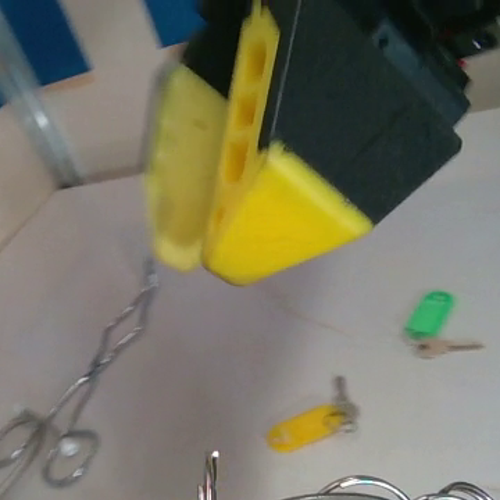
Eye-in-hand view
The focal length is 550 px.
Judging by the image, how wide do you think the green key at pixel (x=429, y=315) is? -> Looks like 2.2 cm.
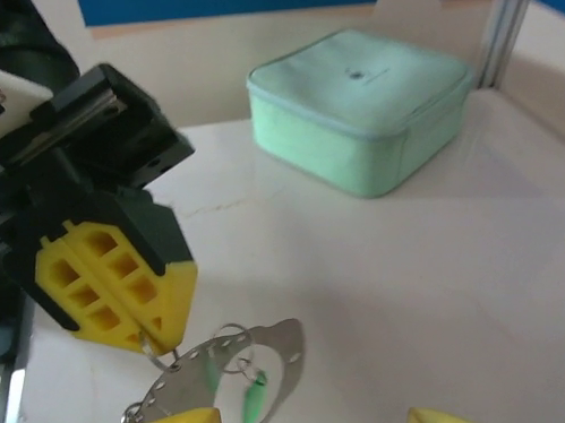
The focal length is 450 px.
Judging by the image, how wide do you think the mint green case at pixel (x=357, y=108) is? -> Looks like 28.1 cm.
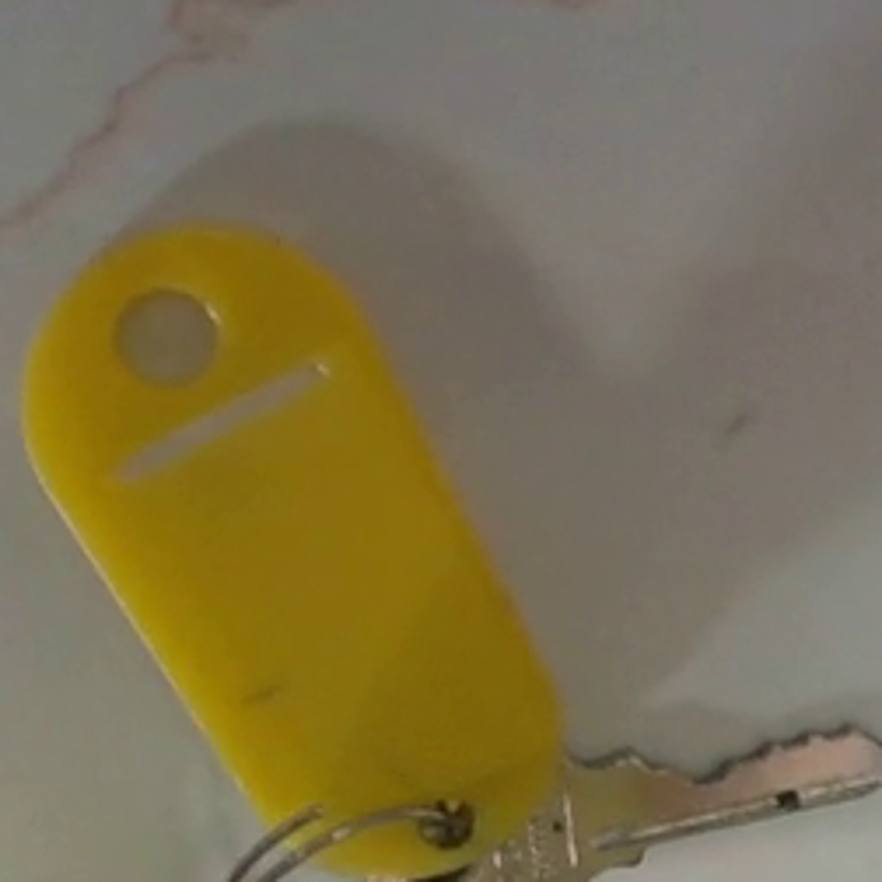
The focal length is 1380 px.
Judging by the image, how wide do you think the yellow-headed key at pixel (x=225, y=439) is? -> Looks like 2.1 cm.
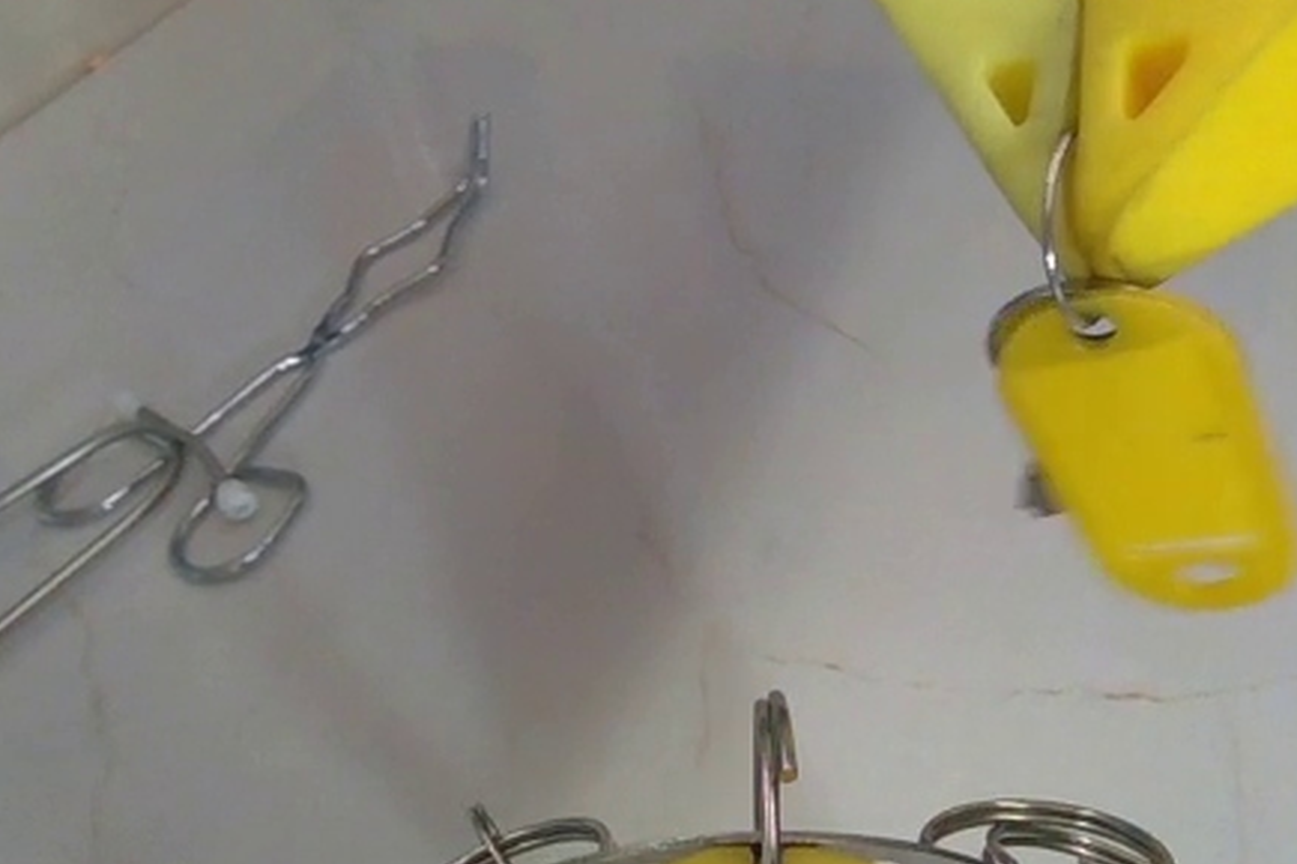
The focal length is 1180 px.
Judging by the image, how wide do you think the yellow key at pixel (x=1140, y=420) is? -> Looks like 1.9 cm.
